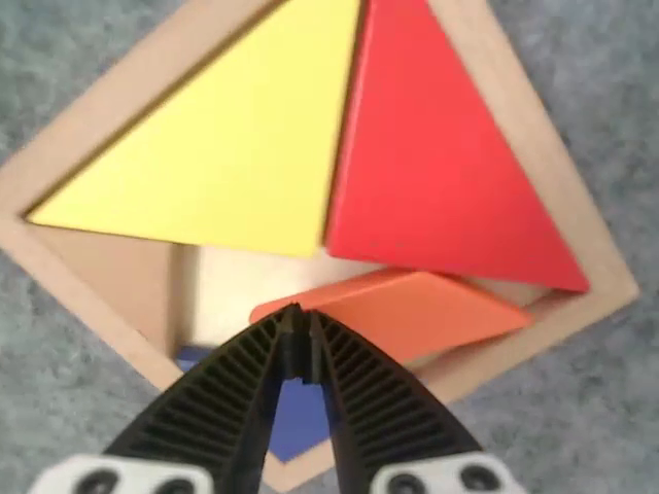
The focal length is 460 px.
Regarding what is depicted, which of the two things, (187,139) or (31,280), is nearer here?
(187,139)

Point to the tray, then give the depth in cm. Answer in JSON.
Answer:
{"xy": [133, 278], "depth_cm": 11.7}

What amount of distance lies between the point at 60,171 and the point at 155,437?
0.07 meters

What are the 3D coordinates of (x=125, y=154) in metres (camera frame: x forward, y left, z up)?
(0.105, 0.048, 0.021)

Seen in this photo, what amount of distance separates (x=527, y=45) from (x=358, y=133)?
0.145 ft

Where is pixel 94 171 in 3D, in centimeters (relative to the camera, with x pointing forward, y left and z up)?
(10.7, 5.6, 1.8)

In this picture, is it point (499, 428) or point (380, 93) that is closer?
point (380, 93)

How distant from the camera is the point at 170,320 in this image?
12.3 cm

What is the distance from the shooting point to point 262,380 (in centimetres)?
9.7

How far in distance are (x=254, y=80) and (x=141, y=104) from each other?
0.084 feet

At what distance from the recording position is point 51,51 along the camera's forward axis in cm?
10.4

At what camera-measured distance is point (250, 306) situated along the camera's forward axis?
0.417 feet

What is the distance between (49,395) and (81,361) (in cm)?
1.7

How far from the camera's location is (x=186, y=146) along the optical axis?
105 mm

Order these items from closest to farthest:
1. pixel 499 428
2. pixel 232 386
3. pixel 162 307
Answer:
pixel 232 386
pixel 162 307
pixel 499 428

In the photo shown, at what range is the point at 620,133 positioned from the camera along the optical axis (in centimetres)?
11.5

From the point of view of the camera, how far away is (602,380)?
142mm

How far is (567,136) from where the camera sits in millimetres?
115
